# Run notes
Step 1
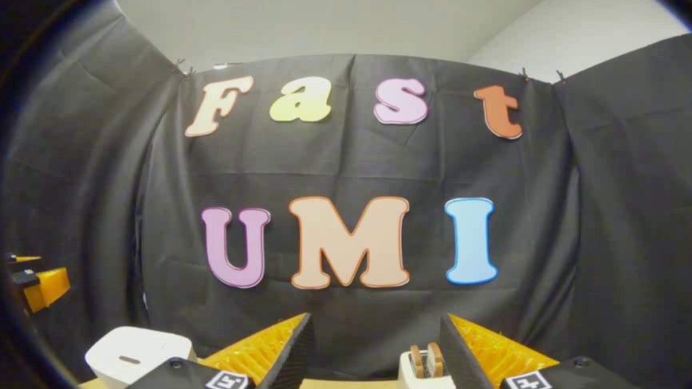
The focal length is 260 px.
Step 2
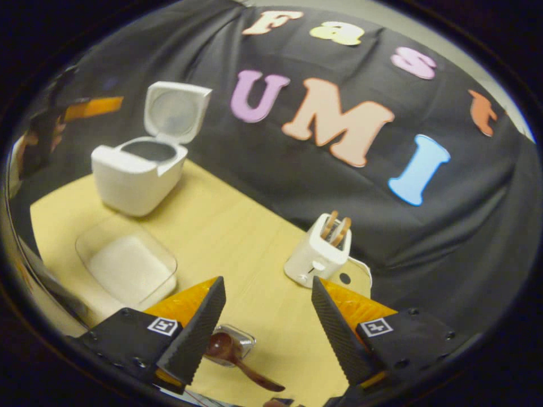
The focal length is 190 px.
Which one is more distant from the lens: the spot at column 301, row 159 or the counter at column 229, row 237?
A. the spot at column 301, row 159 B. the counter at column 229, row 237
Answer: A
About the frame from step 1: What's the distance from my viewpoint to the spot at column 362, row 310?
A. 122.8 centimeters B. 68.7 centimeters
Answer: B
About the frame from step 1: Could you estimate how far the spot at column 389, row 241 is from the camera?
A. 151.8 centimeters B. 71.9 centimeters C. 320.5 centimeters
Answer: B
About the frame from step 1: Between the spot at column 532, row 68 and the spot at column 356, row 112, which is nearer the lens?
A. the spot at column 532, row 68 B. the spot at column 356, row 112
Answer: B
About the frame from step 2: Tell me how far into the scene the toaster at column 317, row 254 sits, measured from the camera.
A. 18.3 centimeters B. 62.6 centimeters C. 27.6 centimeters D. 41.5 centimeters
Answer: D
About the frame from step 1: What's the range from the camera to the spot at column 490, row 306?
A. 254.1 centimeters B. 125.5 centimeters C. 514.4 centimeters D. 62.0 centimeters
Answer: D
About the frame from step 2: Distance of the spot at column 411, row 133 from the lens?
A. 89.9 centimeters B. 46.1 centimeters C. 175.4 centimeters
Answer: B
